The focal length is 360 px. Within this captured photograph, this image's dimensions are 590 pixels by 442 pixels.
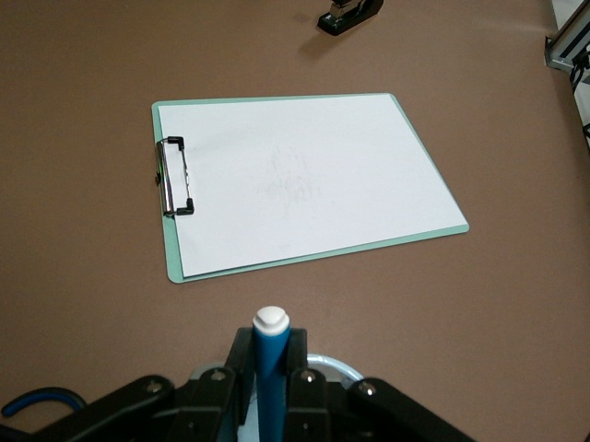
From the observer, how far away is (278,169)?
0.377 metres

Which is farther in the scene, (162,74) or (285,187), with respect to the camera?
(162,74)

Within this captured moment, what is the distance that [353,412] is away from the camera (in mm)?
107

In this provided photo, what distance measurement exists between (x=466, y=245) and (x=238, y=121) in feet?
0.931

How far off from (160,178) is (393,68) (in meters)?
0.376

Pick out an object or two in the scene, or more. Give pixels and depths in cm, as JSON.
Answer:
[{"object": "blue marker", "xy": [270, 373], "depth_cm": 15.1}]

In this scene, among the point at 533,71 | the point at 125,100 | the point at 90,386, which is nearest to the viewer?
the point at 90,386

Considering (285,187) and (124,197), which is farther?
(285,187)

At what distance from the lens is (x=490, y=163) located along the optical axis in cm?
45.0

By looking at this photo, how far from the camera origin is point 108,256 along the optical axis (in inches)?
11.67

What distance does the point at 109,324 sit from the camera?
0.268m

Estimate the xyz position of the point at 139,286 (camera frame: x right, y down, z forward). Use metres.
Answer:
(-0.128, 0.052, 0.288)

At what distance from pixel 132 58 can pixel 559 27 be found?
80.6 cm

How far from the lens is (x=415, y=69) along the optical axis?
1.748ft

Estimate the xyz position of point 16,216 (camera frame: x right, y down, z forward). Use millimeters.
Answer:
(-239, -5, 300)

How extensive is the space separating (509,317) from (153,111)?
1.382 ft

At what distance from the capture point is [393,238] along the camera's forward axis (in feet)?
1.171

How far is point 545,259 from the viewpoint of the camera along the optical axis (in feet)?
1.255
